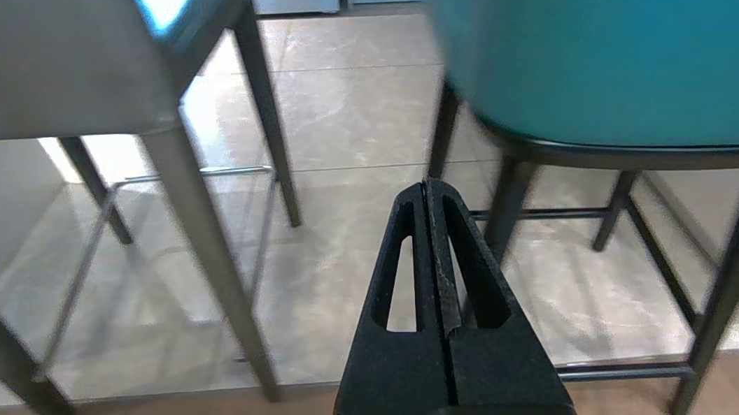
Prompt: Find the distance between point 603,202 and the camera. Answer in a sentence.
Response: From the lens, point 603,202 is about 110.7 cm away.

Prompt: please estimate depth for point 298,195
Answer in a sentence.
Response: The distance from the camera to point 298,195 is 117.9 cm.

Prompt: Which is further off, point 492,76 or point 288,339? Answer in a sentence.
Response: Seen from the camera, of point 492,76 and point 288,339 the further one is point 288,339.

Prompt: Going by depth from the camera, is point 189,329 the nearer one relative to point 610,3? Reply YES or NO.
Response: NO.

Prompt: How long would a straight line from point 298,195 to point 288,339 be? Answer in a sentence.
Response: Going straight from point 298,195 to point 288,339 covers 42.1 cm.

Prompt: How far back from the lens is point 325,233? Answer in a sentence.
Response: Measured from the camera, point 325,233 is 107.4 cm away.

